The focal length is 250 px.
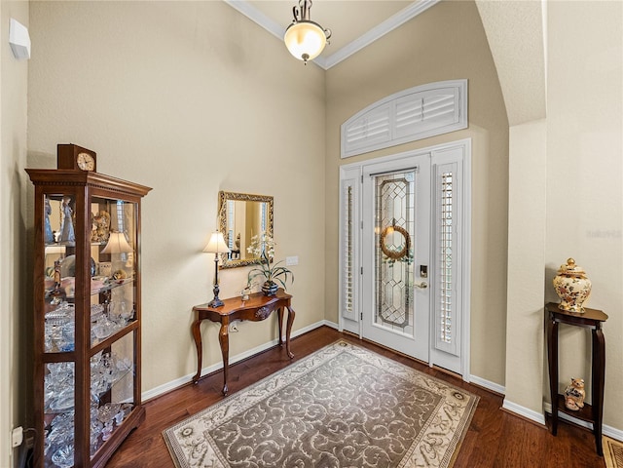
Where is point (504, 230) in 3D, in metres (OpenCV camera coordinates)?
(1.78, -0.03, 2.29)

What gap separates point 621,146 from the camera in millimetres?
1803

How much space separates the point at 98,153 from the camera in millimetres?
1949

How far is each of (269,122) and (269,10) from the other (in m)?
1.23

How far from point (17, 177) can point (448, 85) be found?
3.59 m

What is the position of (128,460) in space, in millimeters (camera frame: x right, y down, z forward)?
(-1203, 1492, 1639)

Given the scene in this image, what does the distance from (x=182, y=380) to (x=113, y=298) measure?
3.78 ft

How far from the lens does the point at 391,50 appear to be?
10.0 ft

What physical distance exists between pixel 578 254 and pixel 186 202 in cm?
340

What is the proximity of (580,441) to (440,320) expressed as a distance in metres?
1.19

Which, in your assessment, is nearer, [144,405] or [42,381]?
[42,381]

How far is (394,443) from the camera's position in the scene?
5.80 ft

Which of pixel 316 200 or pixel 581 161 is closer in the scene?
pixel 581 161

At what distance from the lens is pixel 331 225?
381 centimetres

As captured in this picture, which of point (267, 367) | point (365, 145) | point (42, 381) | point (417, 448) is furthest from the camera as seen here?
point (365, 145)

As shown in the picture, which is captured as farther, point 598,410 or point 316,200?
point 316,200

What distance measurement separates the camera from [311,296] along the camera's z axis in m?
3.71

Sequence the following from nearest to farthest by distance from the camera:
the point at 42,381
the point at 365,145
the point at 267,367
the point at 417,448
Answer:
the point at 42,381 → the point at 417,448 → the point at 267,367 → the point at 365,145

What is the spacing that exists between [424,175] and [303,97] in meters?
2.04

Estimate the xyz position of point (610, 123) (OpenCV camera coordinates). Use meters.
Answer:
(2.21, -0.82, 1.84)

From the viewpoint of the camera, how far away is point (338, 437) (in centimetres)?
182

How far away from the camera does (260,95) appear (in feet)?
9.95

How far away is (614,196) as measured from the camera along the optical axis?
5.99 feet
